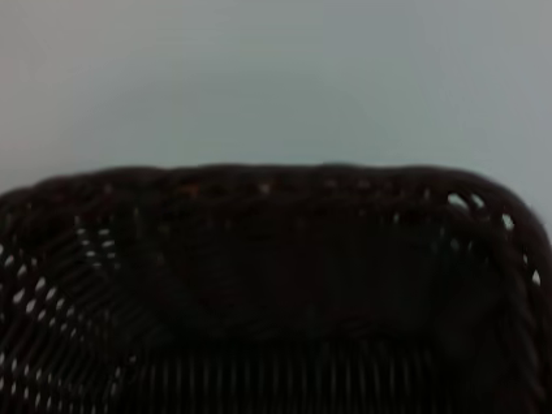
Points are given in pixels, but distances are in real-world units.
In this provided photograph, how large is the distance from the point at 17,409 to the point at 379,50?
0.227 meters

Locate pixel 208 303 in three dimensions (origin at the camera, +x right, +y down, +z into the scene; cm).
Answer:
(-2.8, 4.1, 33.7)

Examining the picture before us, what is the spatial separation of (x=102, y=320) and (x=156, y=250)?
0.049m

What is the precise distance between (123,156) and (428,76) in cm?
15.2

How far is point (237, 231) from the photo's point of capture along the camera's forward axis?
28.6 cm

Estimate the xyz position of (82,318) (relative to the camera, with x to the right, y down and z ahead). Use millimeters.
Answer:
(-77, 45, 323)

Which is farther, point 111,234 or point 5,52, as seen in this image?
point 5,52

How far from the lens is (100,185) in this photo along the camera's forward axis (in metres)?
0.277

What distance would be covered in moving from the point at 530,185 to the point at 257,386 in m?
0.153

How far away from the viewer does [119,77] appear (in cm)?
39.8

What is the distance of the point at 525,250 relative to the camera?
0.810ft

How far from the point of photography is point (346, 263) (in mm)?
302

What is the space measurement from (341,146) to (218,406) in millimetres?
131

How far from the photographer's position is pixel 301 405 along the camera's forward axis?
0.333 m

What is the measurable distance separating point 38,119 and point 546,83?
24.6 centimetres

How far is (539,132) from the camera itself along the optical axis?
0.364m

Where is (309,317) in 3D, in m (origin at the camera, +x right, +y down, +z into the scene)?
(0.014, 0.047, 0.336)

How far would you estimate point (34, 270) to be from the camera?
0.297 m

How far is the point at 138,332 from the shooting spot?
1.133ft
